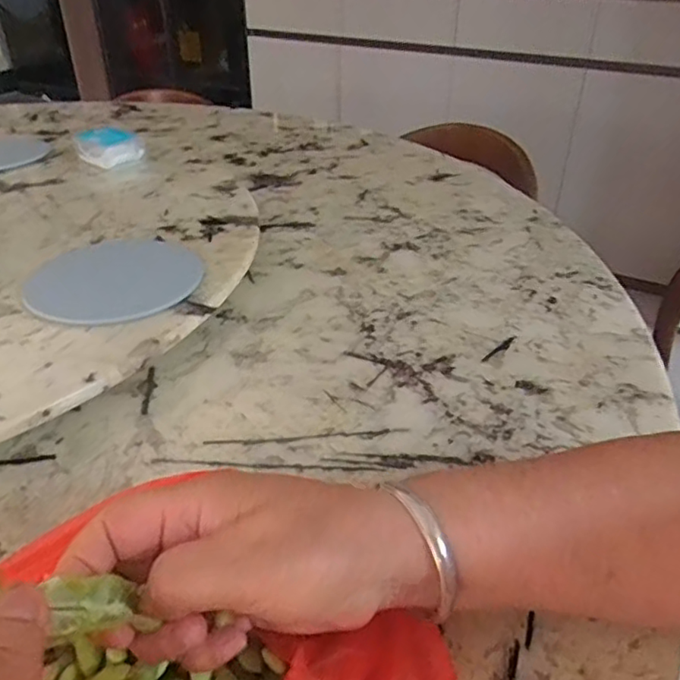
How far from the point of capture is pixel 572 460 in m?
0.295

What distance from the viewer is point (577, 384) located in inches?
18.57

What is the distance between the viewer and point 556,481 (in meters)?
0.285

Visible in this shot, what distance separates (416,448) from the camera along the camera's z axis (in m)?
0.424

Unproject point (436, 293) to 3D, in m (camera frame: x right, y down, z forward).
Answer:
(0.097, -0.047, 0.589)

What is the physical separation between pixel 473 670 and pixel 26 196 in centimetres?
69.7

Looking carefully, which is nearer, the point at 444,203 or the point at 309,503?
the point at 309,503

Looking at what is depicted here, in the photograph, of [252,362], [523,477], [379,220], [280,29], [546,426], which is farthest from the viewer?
[280,29]

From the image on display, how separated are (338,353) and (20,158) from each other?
1.983 ft

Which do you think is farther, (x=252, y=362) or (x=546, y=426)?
(x=252, y=362)

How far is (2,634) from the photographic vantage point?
192 mm

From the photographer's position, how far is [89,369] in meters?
0.445

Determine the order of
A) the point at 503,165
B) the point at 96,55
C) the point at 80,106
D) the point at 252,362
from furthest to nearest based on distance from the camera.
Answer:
the point at 96,55
the point at 80,106
the point at 503,165
the point at 252,362

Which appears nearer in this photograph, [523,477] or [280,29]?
[523,477]

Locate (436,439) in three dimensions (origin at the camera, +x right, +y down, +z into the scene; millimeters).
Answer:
(70, 72, 430)

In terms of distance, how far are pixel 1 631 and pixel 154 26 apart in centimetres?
269.9

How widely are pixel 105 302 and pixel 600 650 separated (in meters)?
0.449

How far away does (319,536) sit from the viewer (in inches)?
9.44

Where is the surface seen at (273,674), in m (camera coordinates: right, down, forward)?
(-0.030, 0.154, 0.276)

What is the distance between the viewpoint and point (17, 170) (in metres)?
0.791

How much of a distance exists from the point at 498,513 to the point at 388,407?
0.638ft

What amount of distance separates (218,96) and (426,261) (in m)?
1.866

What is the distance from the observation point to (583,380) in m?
0.476
